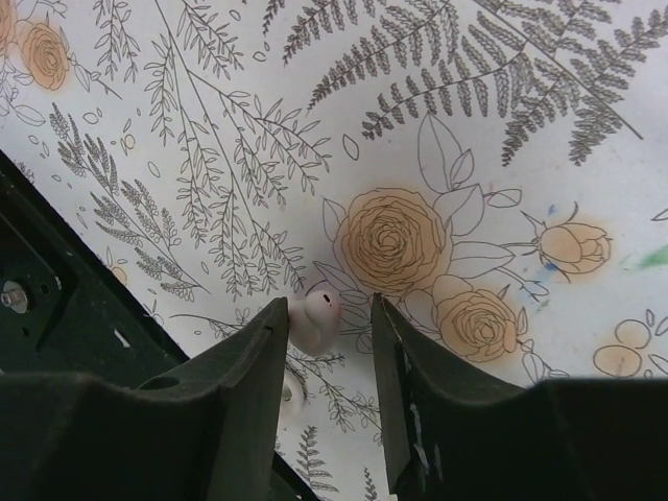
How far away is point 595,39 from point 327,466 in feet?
0.606

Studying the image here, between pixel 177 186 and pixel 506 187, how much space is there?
128 mm

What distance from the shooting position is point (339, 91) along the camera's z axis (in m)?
0.137

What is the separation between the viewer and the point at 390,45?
0.127 metres

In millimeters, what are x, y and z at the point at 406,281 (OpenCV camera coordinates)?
(26, 9, 146)

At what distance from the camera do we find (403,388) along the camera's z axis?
0.275ft

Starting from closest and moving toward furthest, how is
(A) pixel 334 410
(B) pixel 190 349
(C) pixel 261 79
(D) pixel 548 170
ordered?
(D) pixel 548 170 → (C) pixel 261 79 → (A) pixel 334 410 → (B) pixel 190 349

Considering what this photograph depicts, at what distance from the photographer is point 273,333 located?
0.111 meters

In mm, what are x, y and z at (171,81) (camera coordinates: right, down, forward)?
(-64, -68, 160)

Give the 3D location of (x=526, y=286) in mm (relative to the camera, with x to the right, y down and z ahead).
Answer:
(62, 10, 131)

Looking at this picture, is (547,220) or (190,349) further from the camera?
(190,349)

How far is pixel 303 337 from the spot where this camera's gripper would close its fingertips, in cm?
2.3

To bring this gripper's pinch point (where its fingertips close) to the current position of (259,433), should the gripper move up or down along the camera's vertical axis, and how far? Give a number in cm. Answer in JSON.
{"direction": "down", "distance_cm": 2.1}

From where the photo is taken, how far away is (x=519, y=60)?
0.116 meters

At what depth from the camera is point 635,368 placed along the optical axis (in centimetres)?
12.6

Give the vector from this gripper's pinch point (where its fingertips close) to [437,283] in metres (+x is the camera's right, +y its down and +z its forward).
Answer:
(0.037, -0.009, -0.007)

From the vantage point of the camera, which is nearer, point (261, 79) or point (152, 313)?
point (261, 79)

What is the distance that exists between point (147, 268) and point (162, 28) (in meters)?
0.103

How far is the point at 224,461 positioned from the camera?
65 mm

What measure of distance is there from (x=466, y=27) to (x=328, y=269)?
91 mm

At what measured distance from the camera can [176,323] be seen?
19.4cm

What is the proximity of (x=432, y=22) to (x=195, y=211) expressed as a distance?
0.114m

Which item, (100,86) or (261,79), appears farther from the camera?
(100,86)

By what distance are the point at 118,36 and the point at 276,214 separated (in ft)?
0.321

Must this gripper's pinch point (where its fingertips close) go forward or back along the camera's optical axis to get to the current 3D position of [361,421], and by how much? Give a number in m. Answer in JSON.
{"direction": "forward", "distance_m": 0.020}

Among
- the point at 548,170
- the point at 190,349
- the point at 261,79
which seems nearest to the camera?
the point at 548,170

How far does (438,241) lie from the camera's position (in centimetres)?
13.8
